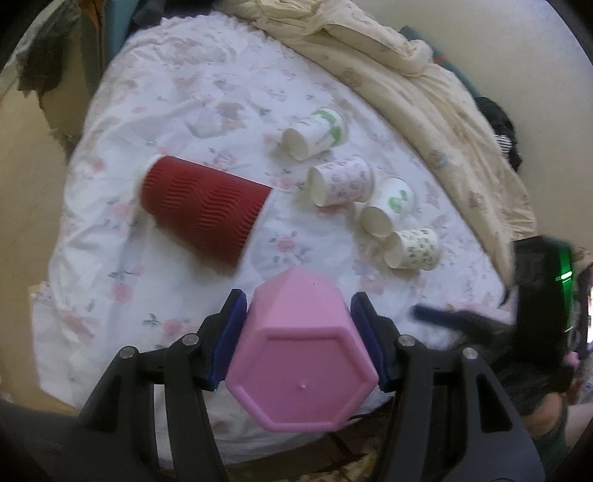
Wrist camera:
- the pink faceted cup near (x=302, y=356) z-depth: 0.066 m.
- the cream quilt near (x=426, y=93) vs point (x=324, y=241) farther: The cream quilt near (x=426, y=93).
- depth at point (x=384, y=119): 0.467 m.
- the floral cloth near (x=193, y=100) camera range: 0.272 m.
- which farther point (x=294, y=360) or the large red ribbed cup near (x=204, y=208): The large red ribbed cup near (x=204, y=208).
